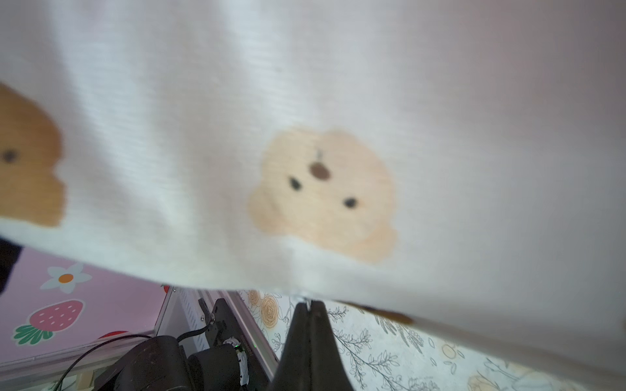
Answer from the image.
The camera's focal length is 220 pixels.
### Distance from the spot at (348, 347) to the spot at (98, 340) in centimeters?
59.3 cm or so.

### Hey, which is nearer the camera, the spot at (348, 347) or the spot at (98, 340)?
I'd say the spot at (348, 347).

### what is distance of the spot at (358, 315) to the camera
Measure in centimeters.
I'd estimate 21.8 cm.

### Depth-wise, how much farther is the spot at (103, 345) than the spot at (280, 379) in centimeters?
By about 41.6 cm.

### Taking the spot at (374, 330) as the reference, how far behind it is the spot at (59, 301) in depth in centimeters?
Roughly 20.3 cm.

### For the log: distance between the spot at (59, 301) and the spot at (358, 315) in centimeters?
Looks like 55.5 cm.

